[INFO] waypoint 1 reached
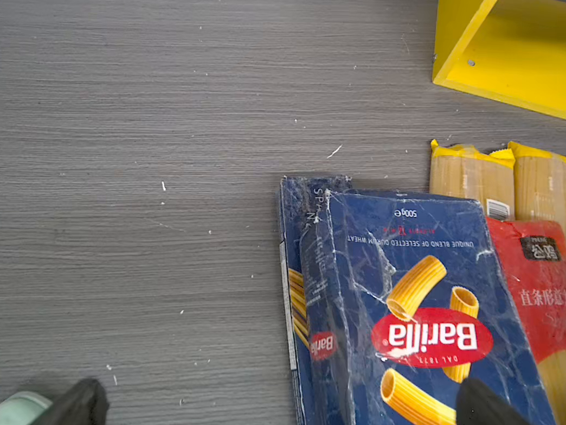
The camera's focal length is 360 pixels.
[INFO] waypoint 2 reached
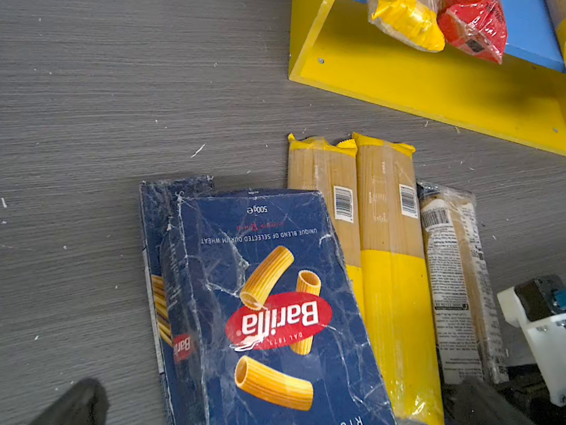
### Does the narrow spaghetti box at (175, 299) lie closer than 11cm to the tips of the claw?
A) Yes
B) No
B

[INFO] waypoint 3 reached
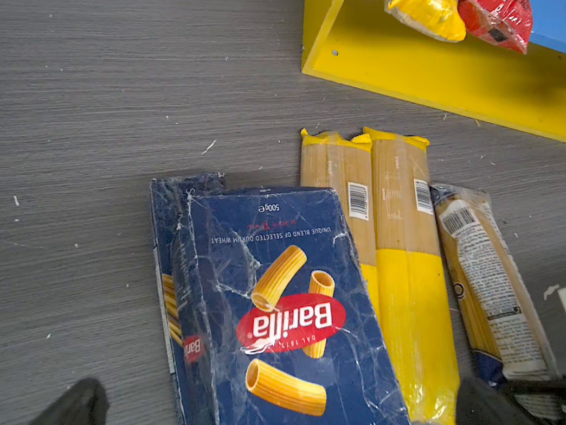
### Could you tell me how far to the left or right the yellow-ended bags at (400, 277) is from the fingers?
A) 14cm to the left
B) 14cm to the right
B

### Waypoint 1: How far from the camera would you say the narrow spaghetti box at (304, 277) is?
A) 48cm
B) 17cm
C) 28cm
C

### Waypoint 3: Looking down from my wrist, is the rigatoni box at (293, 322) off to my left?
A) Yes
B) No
B

